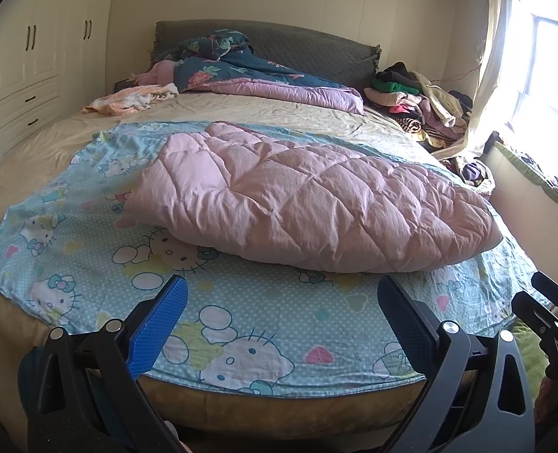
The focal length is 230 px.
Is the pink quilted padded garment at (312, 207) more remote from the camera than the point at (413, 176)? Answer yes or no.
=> No
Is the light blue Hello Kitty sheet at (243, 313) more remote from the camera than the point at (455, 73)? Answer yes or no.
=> No
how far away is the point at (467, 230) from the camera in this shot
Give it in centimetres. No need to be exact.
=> Approx. 27 centimetres
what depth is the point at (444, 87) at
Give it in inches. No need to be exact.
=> Approx. 70 inches
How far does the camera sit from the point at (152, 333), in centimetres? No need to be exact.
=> Approx. 7 centimetres
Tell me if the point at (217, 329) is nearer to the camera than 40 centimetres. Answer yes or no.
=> Yes
